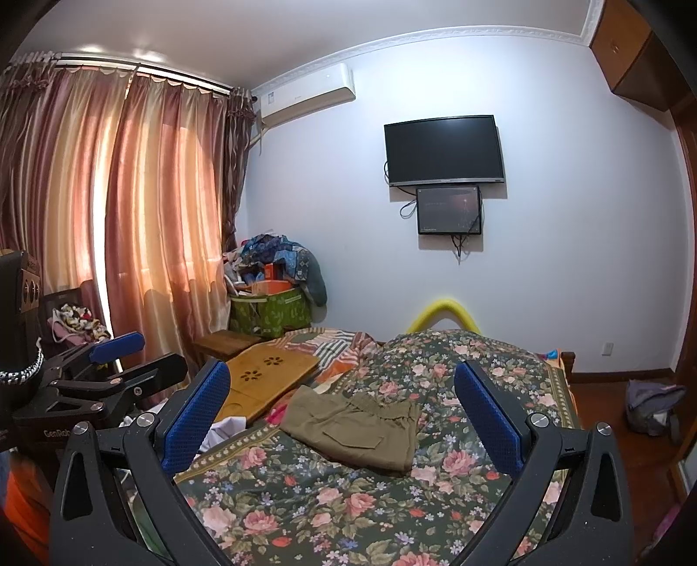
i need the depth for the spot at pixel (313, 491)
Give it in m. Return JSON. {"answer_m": 0.37}
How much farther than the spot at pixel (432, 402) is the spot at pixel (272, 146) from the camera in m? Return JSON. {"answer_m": 1.43}
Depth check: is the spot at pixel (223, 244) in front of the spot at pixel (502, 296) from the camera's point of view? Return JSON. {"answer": false}
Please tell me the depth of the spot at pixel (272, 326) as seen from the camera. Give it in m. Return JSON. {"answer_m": 1.70}
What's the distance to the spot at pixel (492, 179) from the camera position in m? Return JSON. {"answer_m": 1.27}
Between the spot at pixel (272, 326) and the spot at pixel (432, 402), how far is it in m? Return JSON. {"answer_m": 1.30}
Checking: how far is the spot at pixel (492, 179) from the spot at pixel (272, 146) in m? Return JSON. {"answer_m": 1.74}
